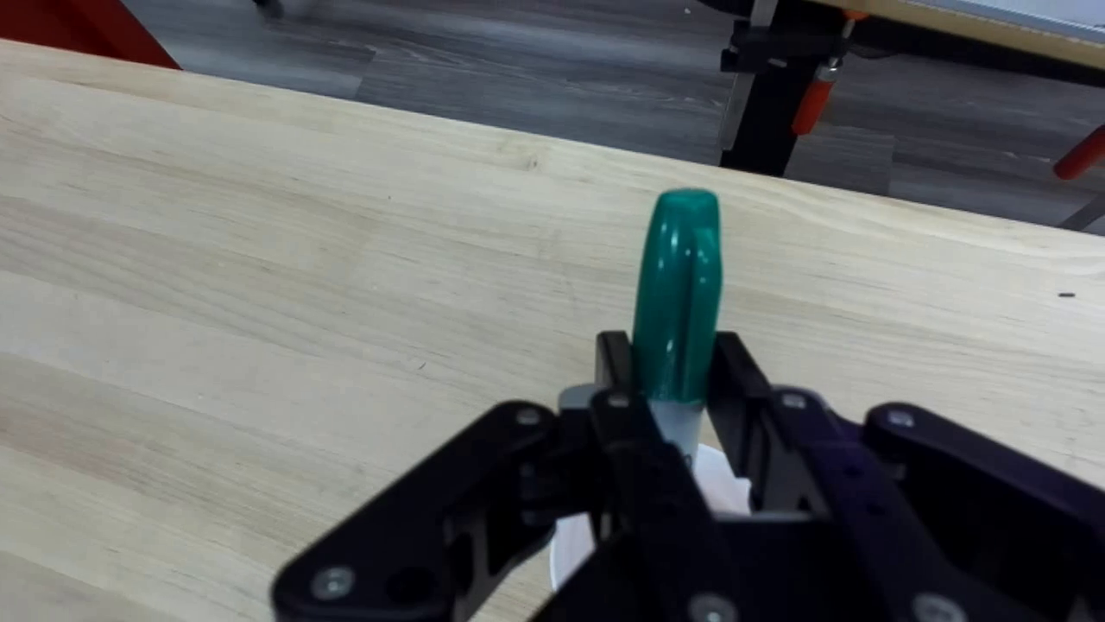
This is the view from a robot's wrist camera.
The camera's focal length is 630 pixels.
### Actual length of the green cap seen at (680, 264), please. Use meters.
Probably 0.052 m.

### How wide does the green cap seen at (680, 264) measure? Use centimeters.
Best guess: 2.0 cm.

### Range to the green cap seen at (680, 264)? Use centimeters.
Somewhere near 15.0 cm.

